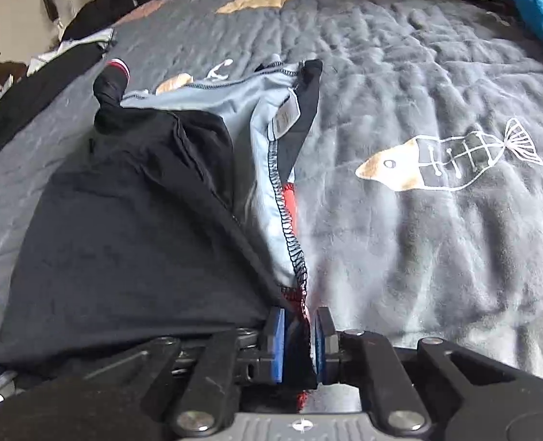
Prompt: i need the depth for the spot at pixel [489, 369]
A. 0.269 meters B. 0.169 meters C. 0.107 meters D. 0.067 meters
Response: D. 0.067 meters

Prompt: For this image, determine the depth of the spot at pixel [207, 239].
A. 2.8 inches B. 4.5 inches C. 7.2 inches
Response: C. 7.2 inches

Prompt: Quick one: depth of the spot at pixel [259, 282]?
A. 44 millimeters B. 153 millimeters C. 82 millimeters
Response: B. 153 millimeters

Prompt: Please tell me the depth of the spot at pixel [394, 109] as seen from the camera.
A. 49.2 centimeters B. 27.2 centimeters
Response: B. 27.2 centimeters

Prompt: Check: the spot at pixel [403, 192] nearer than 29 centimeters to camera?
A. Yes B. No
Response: A. Yes

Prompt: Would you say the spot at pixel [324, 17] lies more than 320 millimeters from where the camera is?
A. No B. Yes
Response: B. Yes

